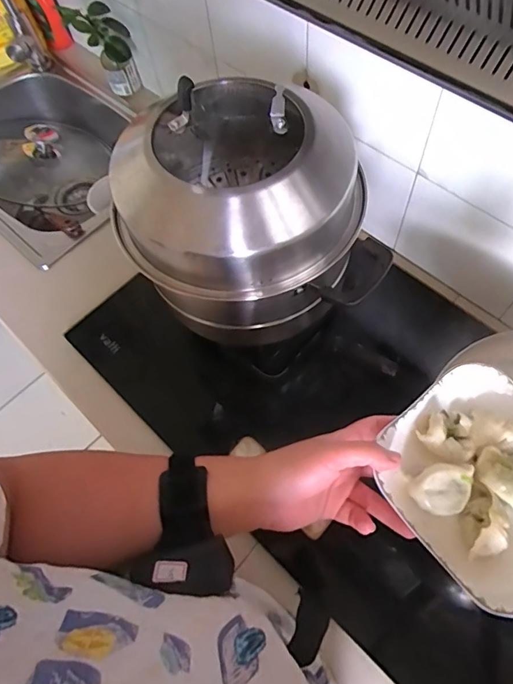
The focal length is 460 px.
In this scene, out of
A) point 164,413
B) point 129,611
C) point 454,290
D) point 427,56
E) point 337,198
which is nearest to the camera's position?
point 129,611

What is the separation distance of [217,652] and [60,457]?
18.6 centimetres

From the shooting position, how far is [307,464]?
0.38m

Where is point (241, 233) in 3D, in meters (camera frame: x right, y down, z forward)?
(-0.013, -0.105, 0.427)

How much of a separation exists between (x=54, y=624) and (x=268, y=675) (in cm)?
15.2

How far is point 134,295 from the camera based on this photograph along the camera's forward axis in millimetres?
756

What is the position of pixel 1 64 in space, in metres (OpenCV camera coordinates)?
(-0.567, -0.626, 1.018)

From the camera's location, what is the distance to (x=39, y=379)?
1.62 m

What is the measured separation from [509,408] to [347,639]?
35.0 cm

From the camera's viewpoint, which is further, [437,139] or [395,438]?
[437,139]

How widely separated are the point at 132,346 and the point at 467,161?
558mm

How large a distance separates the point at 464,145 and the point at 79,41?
95.5cm

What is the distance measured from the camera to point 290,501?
1.253 ft

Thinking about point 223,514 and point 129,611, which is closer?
point 129,611

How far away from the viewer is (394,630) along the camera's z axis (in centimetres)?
77.9

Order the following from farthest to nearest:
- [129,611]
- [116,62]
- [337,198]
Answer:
[116,62]
[337,198]
[129,611]

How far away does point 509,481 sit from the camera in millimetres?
369

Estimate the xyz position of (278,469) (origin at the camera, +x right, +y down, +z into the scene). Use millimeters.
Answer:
(20, 99, 380)

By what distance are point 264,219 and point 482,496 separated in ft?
1.00

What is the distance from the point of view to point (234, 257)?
1.438ft

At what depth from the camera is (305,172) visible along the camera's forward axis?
0.43m

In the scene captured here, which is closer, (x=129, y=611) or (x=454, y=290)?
(x=129, y=611)

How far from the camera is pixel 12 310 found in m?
1.05
